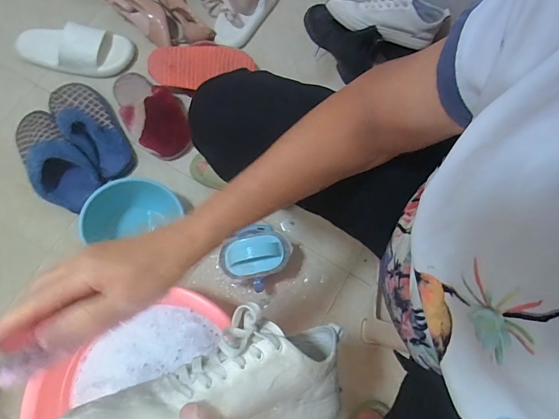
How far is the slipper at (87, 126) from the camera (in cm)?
84.1
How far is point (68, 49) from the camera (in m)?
0.828
